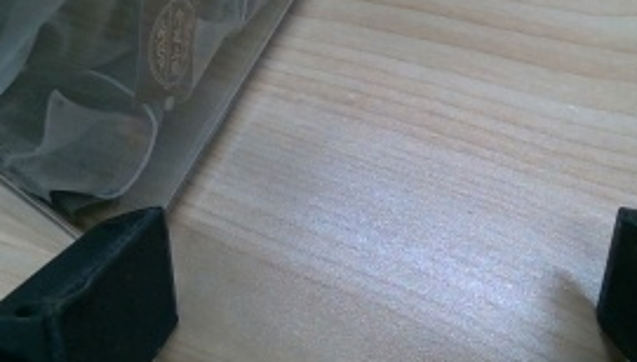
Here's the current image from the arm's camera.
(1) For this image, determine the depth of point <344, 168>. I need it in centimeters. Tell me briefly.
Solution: The distance between the lens and point <344, 168> is 14.0 centimeters.
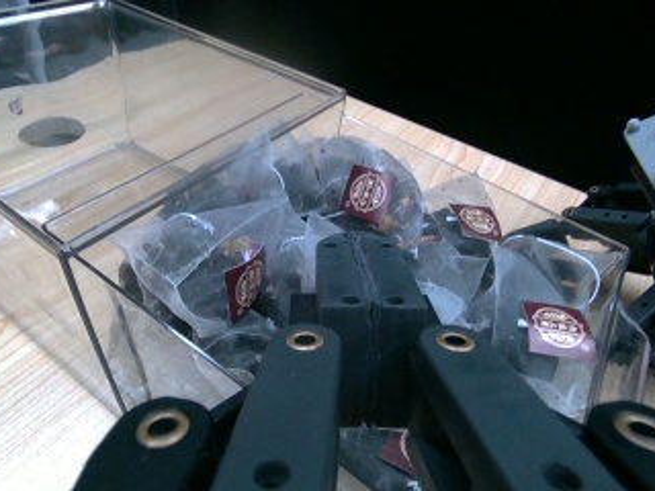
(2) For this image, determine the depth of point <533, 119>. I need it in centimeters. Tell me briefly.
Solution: The distance between the lens and point <533, 119> is 71.0 centimeters.
